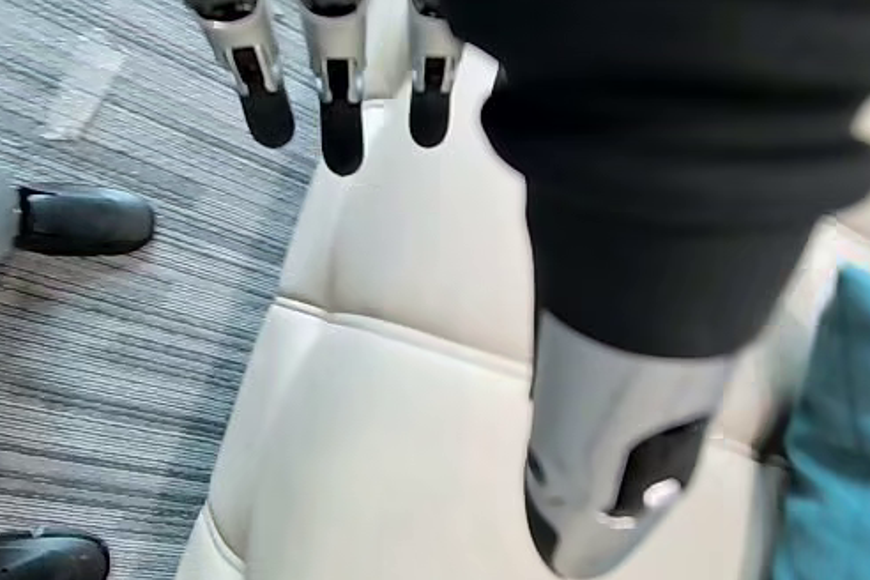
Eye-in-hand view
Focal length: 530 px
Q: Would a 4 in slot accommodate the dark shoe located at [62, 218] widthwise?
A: yes
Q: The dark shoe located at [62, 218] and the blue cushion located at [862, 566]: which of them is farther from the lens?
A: dark shoe
